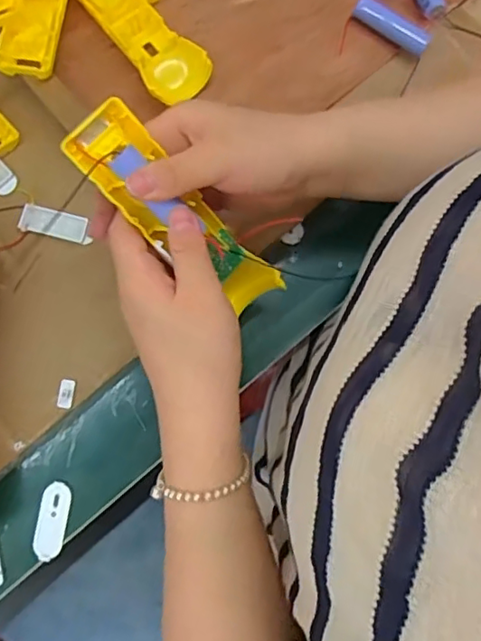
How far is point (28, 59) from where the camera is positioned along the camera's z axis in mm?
413

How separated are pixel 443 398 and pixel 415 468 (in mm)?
28

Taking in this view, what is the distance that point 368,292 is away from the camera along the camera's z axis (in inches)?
11.46

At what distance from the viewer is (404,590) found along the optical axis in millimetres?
217

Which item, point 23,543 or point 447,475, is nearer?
point 447,475

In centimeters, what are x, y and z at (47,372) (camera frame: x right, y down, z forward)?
(-14.3, 3.7, 43.2)

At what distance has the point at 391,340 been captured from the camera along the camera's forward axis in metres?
0.27

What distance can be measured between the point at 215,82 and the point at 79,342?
0.23 m

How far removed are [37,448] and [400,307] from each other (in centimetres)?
28.9

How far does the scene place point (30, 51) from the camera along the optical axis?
41.2cm

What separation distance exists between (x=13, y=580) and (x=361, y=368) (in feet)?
1.01

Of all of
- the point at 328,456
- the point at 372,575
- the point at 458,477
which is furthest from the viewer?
the point at 328,456

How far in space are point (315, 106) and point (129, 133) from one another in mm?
195

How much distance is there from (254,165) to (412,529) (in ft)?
0.63

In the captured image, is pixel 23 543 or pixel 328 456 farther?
pixel 23 543

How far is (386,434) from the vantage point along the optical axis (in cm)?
23.8

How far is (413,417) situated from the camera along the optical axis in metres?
0.23

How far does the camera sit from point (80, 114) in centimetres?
42.2

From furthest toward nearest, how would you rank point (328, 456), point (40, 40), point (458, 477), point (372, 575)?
point (40, 40) > point (328, 456) > point (372, 575) > point (458, 477)

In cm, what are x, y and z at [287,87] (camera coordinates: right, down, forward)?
(3.8, -18.9, 45.2)

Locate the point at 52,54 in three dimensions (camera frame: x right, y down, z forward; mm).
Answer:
(-143, -203, 416)

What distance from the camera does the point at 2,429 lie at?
1.390 feet

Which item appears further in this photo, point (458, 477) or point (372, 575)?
point (372, 575)
